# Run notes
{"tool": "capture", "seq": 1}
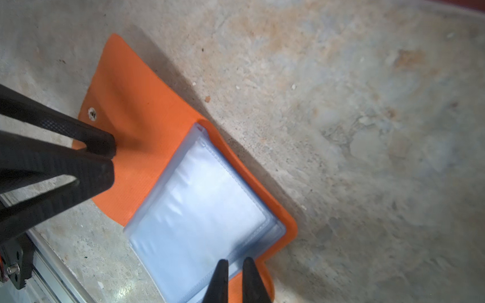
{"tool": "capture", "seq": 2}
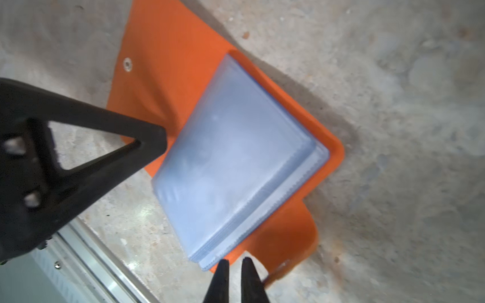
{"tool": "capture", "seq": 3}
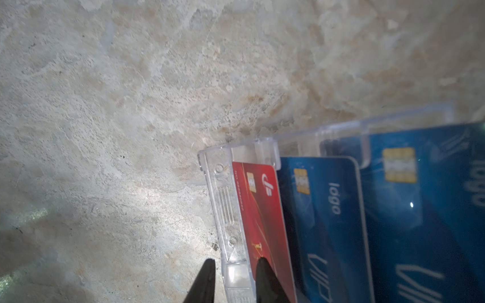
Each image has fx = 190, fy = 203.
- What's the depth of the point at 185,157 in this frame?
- That's 0.165 meters.
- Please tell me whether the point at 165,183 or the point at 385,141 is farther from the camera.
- The point at 165,183 is further away.
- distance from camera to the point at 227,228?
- 0.167 meters.
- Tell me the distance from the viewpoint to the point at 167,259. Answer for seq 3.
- The camera is 0.174 meters from the point at 167,259.
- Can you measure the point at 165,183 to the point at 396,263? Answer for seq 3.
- Roughly 0.160 meters in a straight line.
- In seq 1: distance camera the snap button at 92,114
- It's 0.124 meters away.
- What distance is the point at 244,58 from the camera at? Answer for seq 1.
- Close to 0.099 meters.
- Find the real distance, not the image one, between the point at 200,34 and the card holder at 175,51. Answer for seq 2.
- It comes to 0.019 meters.
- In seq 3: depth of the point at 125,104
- Approximately 0.165 meters.
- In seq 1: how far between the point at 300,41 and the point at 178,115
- Best guess: 0.070 meters.
